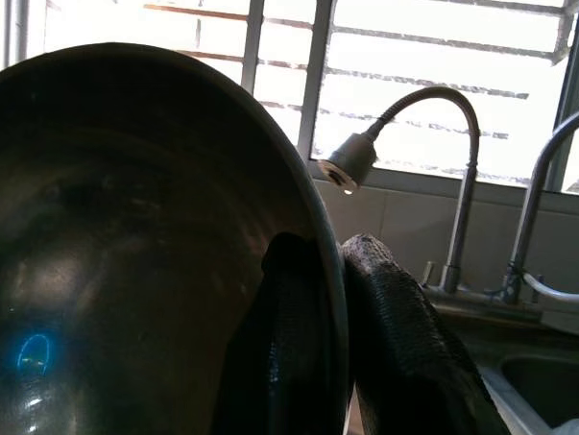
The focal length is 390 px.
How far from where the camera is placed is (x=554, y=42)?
68.6 cm

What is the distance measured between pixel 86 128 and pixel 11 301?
2.57 inches

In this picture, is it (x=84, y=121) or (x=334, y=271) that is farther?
(x=84, y=121)

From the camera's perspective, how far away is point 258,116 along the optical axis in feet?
0.278

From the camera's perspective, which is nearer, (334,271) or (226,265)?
(334,271)

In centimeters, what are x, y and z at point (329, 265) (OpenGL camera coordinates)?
(0.8, -0.9, -7.3)

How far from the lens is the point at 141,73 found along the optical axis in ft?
0.327

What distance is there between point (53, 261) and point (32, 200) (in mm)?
22

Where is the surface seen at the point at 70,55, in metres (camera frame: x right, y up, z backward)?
(-0.057, 0.042, -0.101)

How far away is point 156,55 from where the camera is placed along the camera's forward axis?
92 millimetres

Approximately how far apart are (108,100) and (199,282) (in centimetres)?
6.2

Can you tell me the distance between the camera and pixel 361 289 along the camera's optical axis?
7.5cm

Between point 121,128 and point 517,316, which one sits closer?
point 121,128

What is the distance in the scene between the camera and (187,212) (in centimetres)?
12.8

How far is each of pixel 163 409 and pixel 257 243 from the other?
0.197 feet

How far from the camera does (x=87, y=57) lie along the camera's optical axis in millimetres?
99

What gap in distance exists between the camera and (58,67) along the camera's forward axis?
0.105m
